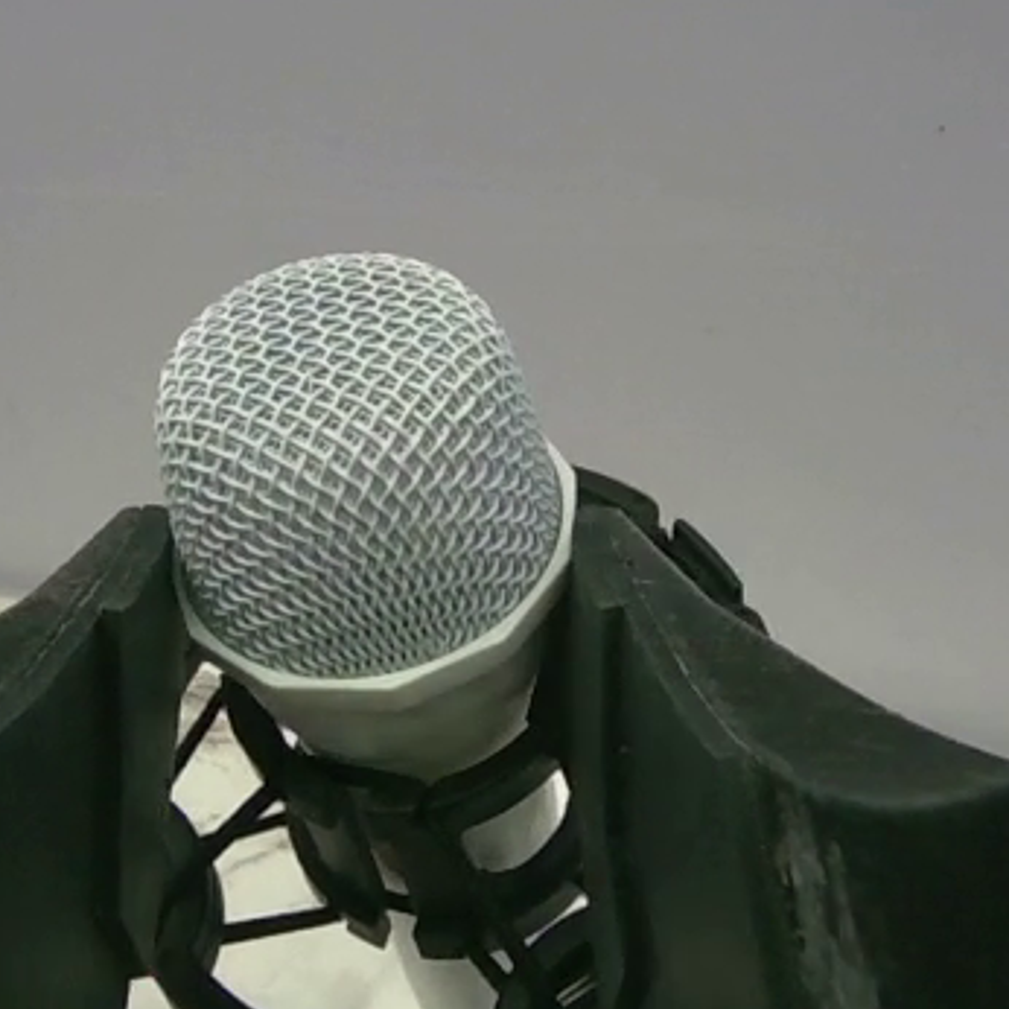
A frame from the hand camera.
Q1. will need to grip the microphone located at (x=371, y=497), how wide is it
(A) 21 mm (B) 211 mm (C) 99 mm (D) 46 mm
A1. D

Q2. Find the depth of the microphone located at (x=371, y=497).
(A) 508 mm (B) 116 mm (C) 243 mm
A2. B

